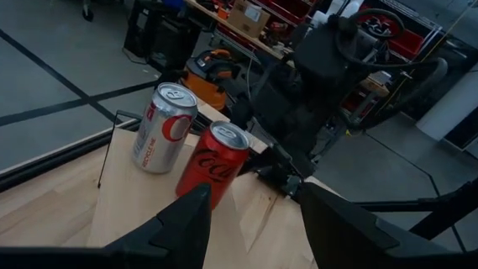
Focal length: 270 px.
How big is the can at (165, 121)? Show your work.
True size ≈ 13.1 cm
Edge pixels: (144, 170), (182, 86)
Apparent size = √((182 − 144)² + (170 − 86)²) = 92 px
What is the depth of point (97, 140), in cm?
58.9
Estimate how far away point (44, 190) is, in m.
0.462
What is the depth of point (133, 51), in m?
2.947
